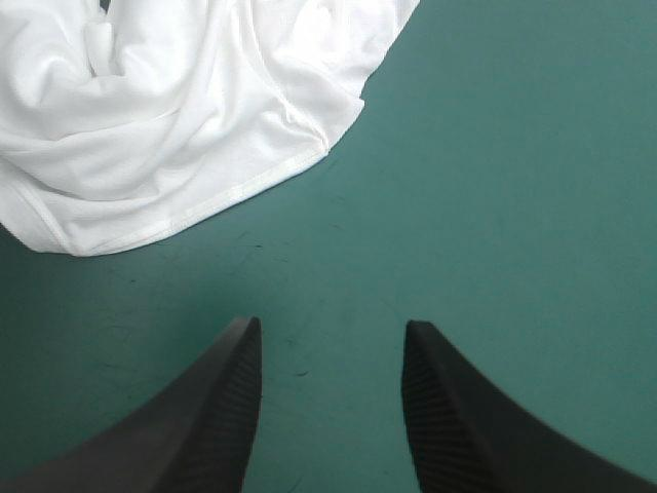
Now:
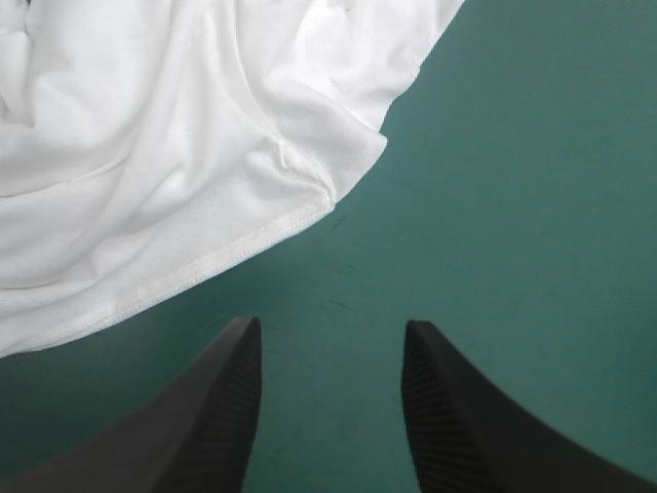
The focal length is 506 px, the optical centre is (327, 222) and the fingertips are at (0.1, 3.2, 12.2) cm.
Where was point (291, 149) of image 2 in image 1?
[294, 109]
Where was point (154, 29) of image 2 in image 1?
[197, 20]
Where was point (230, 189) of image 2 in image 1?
[250, 140]
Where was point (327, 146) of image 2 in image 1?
[320, 107]
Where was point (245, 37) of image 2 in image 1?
[259, 24]
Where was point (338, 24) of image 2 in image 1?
[324, 19]
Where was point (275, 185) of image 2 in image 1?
[283, 135]
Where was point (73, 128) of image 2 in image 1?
[147, 81]
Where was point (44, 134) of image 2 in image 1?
[129, 82]
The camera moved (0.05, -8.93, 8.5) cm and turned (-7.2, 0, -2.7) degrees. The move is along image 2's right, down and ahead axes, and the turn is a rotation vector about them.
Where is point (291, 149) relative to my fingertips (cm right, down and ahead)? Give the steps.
Same point in image 1: (294, 109)
Lens distortion: small
Corrected for the turn = (294, 109) rotated by (7.2, 0, 2.7) degrees = (300, 38)
Disparity in y = 38 - 149 = -111 px
Pixels from centre = 38 - 222 = -184 px
Depth = (focal length × move down - pixels from centre × move ahead) / disparity = (506 × (-8.93) - (-184) × 8.5) / (-111) = (-4518.58 - (-1564)) / (-111) = -2954.58 / (-111) = 26.6 cm
Right of the camera = (x - centre x) × depth / focal length = (291 - 327) × 26.6 / 506 = -1.9 cm
Down from the camera = (y - centre y) × depth / focal length = (149 - 222) × 26.6 / 506 = -3.8 cm
From the fingertips = (right, down, depth) - fingertips = (-1.9, -3.8, 26.6) - (0.1, 3.2, 12.2) = (-2.0, -7.0, 14.4) cm
Between the fingers? no
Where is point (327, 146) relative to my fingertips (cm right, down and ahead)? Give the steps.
Same point in image 1: (320, 107)
Lens distortion: small
Corrected for the turn = (320, 107) rotated by (7.2, 0, 2.7) degrees = (327, 38)
Disparity in y = 38 - 146 = -108 px
Pixels from centre = 38 - 222 = -184 px
Depth = (focal length × move down - pixels from centre × move ahead) / disparity = (506 × (-8.93) - (-184) × 8.5) / (-108) = (-4518.58 - (-1564)) / (-108) = -2954.58 / (-108) = 27.4 cm
Right of the camera = (x - centre x) × depth / focal length = (327 - 327) × 27.4 / 506 = 0.0 cm
Down from the camera = (y - centre y) × depth / focal length = (146 - 222) × 27.4 / 506 = -4.1 cm
From the fingertips = (right, down, depth) - fingertips = (0.0, -4.1, 27.4) - (0.1, 3.2, 12.2) = (-0.1, -7.3, 15.2) cm
Between the fingers? no
